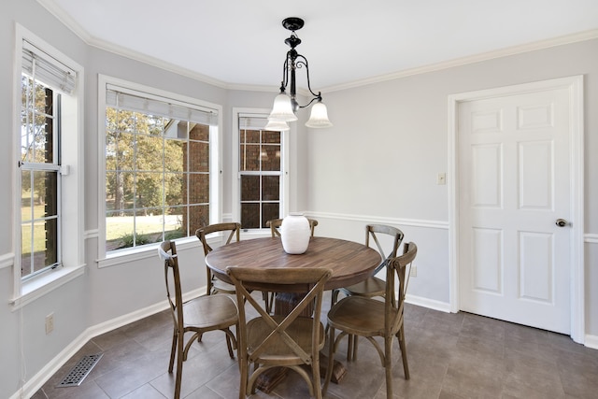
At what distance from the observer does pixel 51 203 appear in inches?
85.3

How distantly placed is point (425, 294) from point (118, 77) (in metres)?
3.64

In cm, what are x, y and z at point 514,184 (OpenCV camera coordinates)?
(198, -14, 265)

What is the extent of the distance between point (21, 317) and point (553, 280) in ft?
12.9

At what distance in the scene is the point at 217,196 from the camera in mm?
3422

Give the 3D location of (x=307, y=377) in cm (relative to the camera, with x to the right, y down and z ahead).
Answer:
(4, 85, 138)

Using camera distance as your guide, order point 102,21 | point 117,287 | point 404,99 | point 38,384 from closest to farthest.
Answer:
1. point 38,384
2. point 102,21
3. point 117,287
4. point 404,99

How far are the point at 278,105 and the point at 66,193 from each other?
1802mm

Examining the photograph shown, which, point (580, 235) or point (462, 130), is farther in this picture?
point (462, 130)

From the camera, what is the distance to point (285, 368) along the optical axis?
1.90m

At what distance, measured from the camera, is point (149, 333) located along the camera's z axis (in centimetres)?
246

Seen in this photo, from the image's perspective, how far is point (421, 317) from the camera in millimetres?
2789

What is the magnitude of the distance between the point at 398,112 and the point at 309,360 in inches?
105

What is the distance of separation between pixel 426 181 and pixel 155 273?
2.91 metres

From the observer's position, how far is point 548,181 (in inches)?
98.8

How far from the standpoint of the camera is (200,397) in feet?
5.65

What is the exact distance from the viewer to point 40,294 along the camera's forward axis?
6.07 feet

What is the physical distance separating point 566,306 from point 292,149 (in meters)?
3.08

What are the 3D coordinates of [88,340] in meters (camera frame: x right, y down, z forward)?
(-1.70, 1.14, 2.32)

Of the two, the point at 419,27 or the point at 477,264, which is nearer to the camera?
the point at 419,27

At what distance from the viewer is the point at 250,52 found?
2646 mm

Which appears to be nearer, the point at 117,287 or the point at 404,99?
the point at 117,287

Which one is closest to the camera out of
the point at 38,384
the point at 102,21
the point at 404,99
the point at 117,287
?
the point at 38,384
